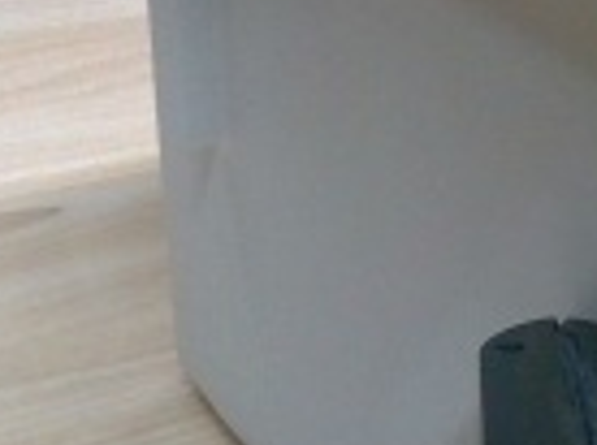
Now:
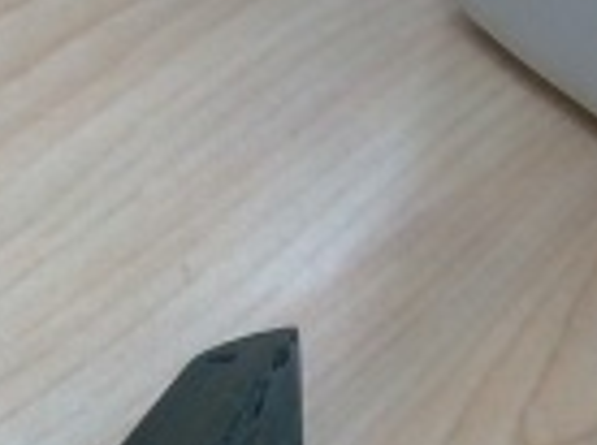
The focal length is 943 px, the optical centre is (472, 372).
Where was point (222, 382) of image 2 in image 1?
on the gripper
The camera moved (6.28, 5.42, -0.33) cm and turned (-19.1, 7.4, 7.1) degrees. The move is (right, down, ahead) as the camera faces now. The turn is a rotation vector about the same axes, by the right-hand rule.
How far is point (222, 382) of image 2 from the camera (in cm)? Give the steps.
Same point in image 1: it moves with the camera, so can't triangulate
Depth by eye ≈ 9.1 cm
